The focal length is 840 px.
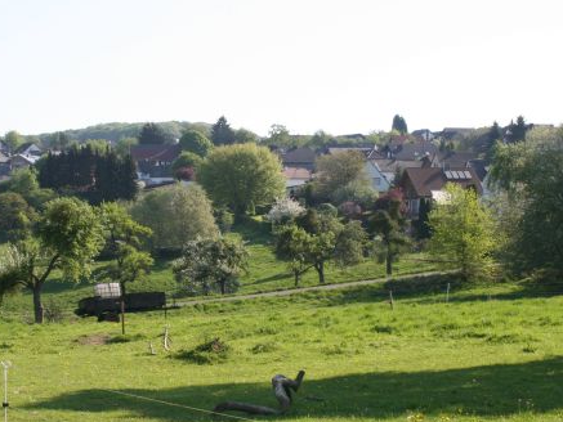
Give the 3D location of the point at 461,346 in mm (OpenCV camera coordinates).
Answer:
(6634, 5047, 31937)

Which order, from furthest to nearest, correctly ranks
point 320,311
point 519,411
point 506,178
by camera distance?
point 506,178 → point 320,311 → point 519,411

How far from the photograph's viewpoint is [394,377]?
25.2 m

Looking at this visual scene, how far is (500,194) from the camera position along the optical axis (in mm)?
72841

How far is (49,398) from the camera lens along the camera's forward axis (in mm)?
22801

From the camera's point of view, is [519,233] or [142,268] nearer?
[519,233]

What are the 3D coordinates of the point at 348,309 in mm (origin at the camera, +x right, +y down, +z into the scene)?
(3425, 5115, 44025)

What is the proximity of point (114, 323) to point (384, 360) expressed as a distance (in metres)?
21.5

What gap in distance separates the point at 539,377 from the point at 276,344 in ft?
41.7

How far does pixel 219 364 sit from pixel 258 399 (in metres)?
8.16

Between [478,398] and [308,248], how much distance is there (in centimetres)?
5154

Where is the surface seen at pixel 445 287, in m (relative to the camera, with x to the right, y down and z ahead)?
(11.20, 5.30, 59.34)

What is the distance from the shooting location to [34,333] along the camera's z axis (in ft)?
141

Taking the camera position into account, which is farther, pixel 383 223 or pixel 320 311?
pixel 383 223

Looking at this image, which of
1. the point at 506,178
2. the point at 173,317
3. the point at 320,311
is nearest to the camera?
the point at 320,311

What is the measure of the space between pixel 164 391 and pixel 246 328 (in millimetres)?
16087

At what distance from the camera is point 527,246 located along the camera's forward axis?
2266 inches

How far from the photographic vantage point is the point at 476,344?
32.2 meters

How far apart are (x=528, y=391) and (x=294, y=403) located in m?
5.95

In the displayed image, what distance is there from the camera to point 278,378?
20889 mm

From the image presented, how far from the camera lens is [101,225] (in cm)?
5583

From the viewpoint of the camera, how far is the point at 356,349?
32.6 m

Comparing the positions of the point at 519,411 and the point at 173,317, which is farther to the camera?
the point at 173,317
